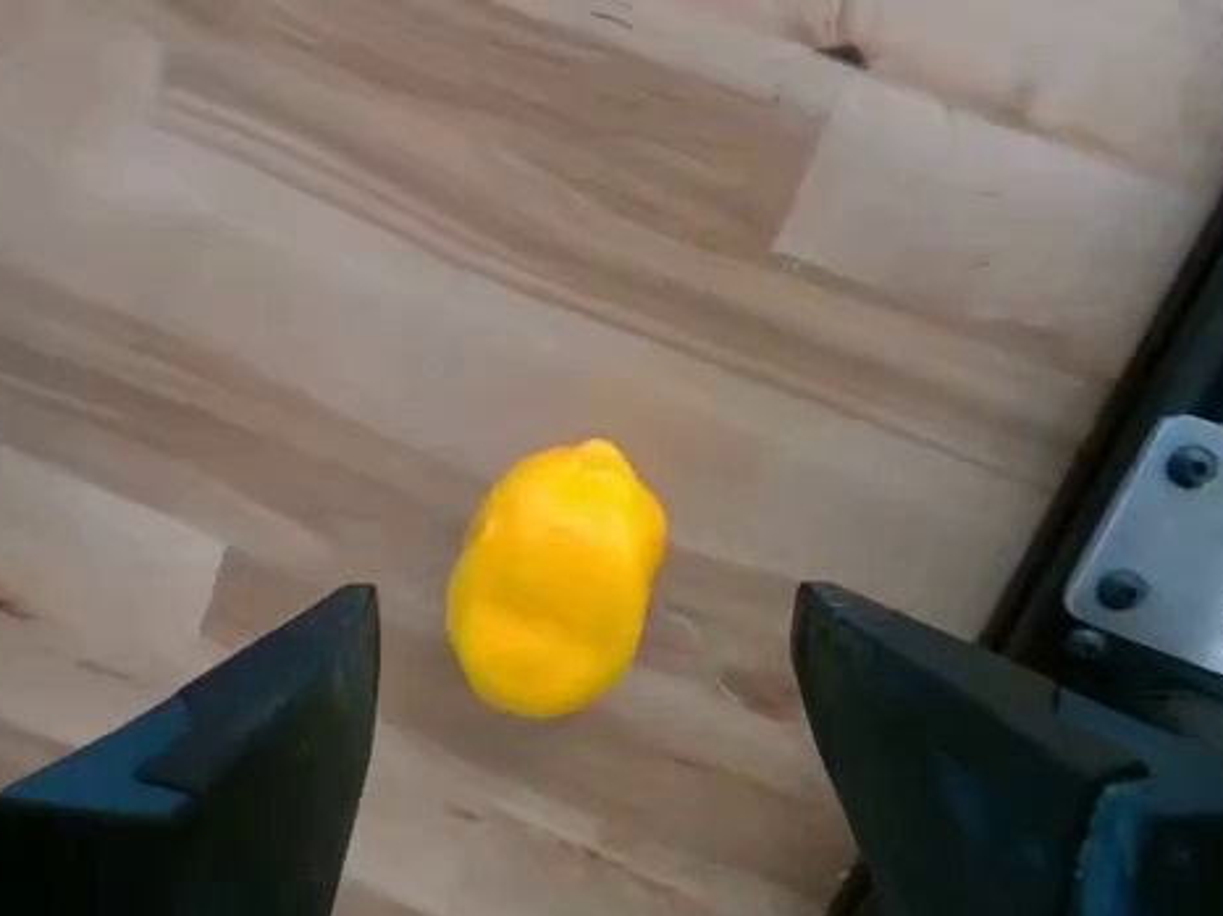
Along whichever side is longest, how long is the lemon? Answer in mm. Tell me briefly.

Around 67 mm, longest side.

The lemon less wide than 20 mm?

no

